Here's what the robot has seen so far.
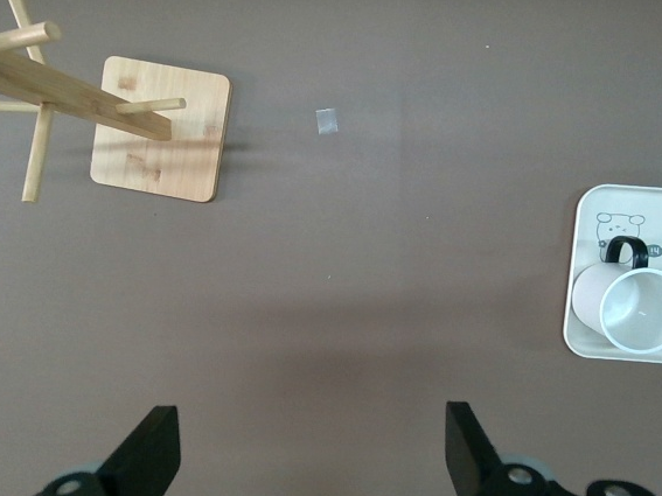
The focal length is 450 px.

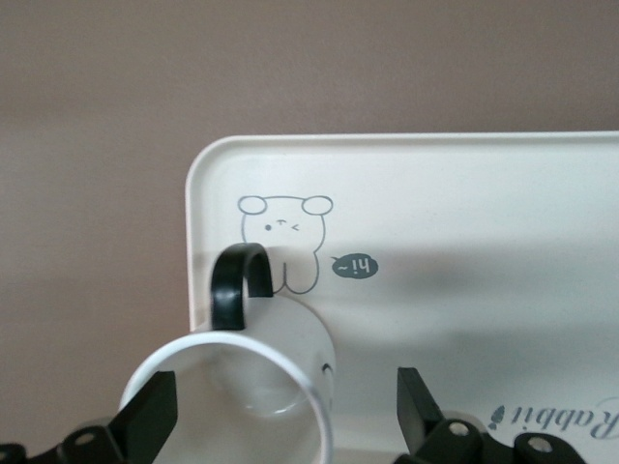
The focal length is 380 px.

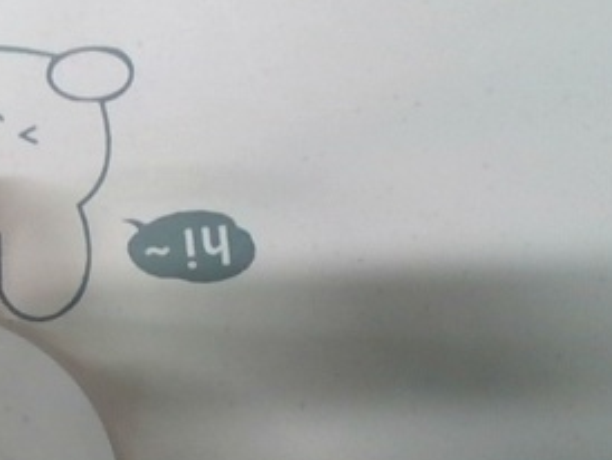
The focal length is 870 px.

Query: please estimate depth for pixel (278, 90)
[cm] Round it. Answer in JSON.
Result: {"answer_cm": 19}
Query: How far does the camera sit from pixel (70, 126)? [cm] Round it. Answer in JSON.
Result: {"answer_cm": 19}
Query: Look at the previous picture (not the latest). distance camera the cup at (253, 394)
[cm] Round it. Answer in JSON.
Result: {"answer_cm": 24}
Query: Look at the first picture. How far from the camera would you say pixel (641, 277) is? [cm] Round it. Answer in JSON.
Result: {"answer_cm": 53}
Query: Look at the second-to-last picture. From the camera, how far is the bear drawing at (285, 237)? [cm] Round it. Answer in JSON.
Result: {"answer_cm": 24}
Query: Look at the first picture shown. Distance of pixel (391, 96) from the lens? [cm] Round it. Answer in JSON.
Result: {"answer_cm": 56}
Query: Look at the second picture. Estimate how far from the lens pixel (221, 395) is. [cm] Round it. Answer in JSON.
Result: {"answer_cm": 24}
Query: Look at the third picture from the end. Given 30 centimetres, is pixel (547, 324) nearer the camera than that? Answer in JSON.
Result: {"answer": false}
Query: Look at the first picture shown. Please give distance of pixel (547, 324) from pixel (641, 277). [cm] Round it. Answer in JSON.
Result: {"answer_cm": 12}
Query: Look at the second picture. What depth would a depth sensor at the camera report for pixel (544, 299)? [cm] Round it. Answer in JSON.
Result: {"answer_cm": 23}
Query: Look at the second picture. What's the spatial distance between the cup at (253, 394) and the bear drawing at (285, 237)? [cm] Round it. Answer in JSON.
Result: {"answer_cm": 11}
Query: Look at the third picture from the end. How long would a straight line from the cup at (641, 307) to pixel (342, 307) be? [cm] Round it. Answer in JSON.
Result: {"answer_cm": 38}
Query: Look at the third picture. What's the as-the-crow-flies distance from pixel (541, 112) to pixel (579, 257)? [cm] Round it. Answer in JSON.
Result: {"answer_cm": 3}
